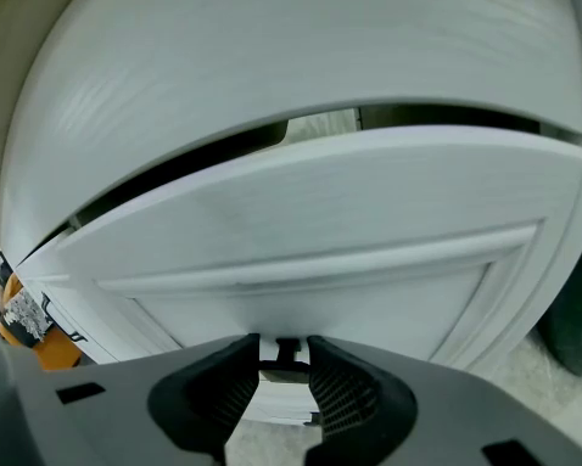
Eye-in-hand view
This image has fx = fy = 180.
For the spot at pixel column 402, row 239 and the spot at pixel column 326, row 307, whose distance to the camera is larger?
The spot at pixel column 326, row 307
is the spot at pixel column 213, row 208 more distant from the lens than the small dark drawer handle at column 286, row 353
No
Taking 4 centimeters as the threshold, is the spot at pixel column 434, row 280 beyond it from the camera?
Yes
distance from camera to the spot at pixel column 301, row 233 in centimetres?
6.8 centimeters
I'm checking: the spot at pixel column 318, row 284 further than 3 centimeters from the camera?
Yes
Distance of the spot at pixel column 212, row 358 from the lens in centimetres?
6.8 centimeters
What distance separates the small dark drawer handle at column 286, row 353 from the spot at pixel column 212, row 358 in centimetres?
5.2 centimeters
